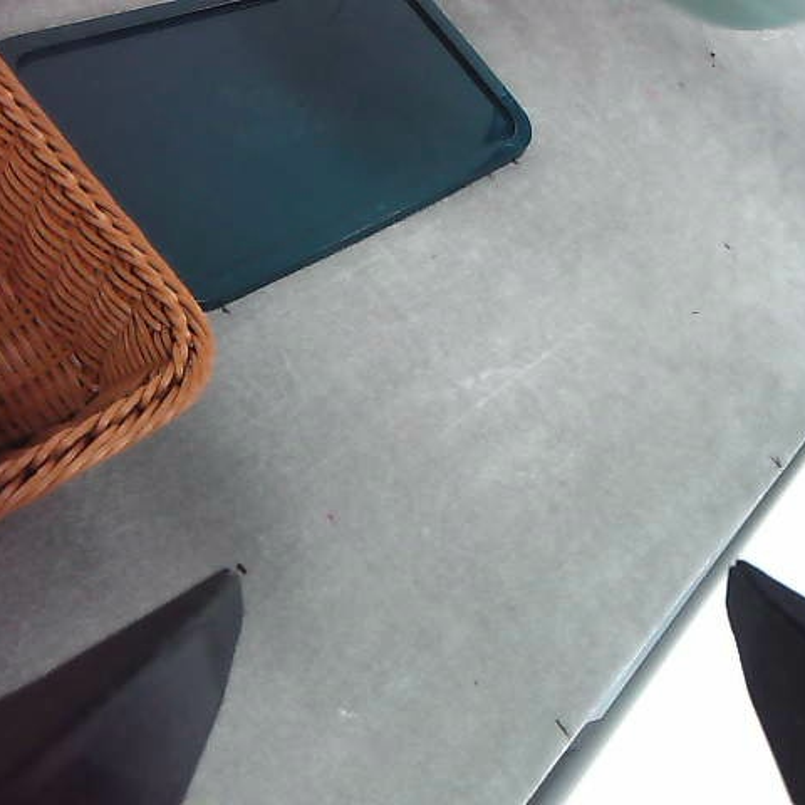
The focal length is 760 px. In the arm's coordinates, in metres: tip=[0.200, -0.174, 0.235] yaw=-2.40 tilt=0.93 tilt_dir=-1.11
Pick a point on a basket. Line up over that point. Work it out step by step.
Basket: pixel (56, 336)
Where the gripper would land: (296, 740)
Offset right in the picture ≈ -0.118 m
Offset up in the picture ≈ 0.145 m
Picture right, in the arm's axes = (cos(yaw), sin(yaw)) = (cos(-2.40), sin(-2.40)) = (-0.737, -0.675)
Picture up, in the arm's axes = (-sin(yaw), cos(yaw)) = (0.675, -0.737)
Move = offset right × picture right + offset up × picture up = -0.118 × (-0.737, -0.675) + 0.145 × (0.675, -0.737) = (0.185, -0.027) m
Target = tip + move = (0.200, -0.174) + (0.185, -0.027) = (0.385, -0.201) m
Length of the move = √(0.185² + (-0.027)²) = 0.187 m
Lined up to begin with (within 0.02 m)? 0.187 ≥ 0.02, so no
